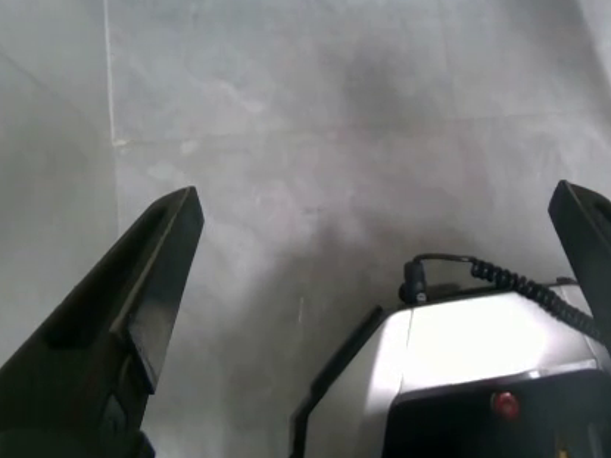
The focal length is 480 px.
Report the depth value at the spot at column 292, row 165. No need to be exact. Reply in plain English.
The photo places the spot at column 292, row 165 at a depth of 29in.
distance from camera to the spot at column 354, row 8? No need to be exact. Reply in plain English.
Along the camera's viewing axis, the spot at column 354, row 8 is 30in out.
Depth of the spot at column 284, row 164 from the viewer? No need to be exact. Reply in plain English.
The camera is separated from the spot at column 284, row 164 by 29in.
In this photo, does the spot at column 371, row 423 lie less than 40in from the point the shot was taken from?
Yes
I want to know how far the spot at column 377, row 177 is from the camera. No need to be exact. Reply in plain English.
The spot at column 377, row 177 sits 29in from the camera.
Judging from the image, how far is the spot at column 284, row 164 from the spot at column 354, row 8? No need to be exact. Reply in plain English.
The distance separating the spot at column 284, row 164 and the spot at column 354, row 8 is roughly 11in.
Given 10in, is the spot at column 355, row 115 nearer the camera than that?
No
